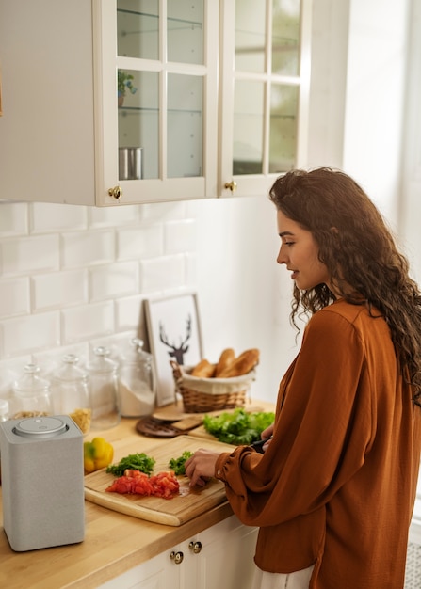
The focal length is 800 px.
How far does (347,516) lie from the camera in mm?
1778

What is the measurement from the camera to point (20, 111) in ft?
6.69

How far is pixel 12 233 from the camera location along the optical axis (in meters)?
2.30

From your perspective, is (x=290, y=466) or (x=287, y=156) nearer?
(x=290, y=466)

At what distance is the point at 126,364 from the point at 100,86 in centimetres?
105

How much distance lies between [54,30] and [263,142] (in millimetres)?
801

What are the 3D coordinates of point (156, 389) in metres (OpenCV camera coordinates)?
(-0.18, 0.32, 2.74)

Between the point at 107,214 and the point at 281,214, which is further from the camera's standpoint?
the point at 107,214

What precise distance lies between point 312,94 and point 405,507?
1.67m

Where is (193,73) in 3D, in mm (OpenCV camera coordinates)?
(-46, -602, 2180)

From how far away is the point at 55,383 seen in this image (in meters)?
2.43

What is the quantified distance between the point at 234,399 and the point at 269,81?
103cm

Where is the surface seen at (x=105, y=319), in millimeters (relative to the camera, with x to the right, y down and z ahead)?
(-349, 83, 2645)

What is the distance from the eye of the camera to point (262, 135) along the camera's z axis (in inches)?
98.0

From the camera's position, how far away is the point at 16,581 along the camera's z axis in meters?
1.63

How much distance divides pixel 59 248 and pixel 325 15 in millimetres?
1321

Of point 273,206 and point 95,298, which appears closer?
point 95,298

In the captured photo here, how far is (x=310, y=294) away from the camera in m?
2.07

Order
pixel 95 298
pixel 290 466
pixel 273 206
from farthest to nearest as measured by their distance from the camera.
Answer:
pixel 273 206 > pixel 95 298 > pixel 290 466

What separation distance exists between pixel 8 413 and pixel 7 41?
1.01 metres

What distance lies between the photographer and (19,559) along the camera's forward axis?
1.72 metres

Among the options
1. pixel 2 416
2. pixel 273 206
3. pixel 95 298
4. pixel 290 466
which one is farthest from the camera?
pixel 273 206

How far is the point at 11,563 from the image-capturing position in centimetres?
171
